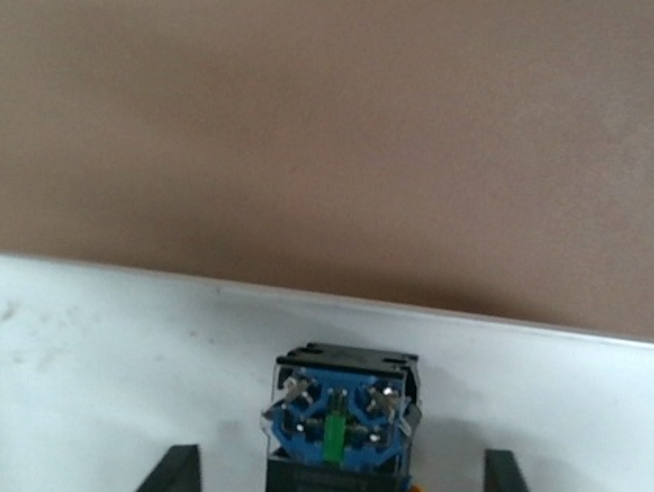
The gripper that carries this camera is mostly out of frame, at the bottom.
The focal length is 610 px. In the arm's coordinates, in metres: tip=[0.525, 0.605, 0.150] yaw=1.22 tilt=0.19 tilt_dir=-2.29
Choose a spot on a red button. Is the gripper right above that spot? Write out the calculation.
Red button: at (338, 428)
Where the gripper would land: (346, 469)
Gap right in the picture ≈ -0.002 m
Gap up in the picture ≈ 0.012 m
Picture right, in the arm's axes = (cos(yaw), sin(yaw)) = (cos(1.22), sin(1.22)) = (0.344, 0.939)
Picture up, in the arm's axes = (-sin(yaw), cos(yaw)) = (-0.939, 0.344)
Move = gap right × picture right + gap up × picture up = -0.002 × (0.344, 0.939) + 0.012 × (-0.939, 0.344) = (-0.012, 0.002) m
Target = tip + move = (0.525, 0.605) + (-0.012, 0.002) = (0.513, 0.607) m
Length of the move = √((-0.012)² + 0.002²) = 0.012 m
Lined up (within 0.02 m)? 0.012 < 0.02, so yes
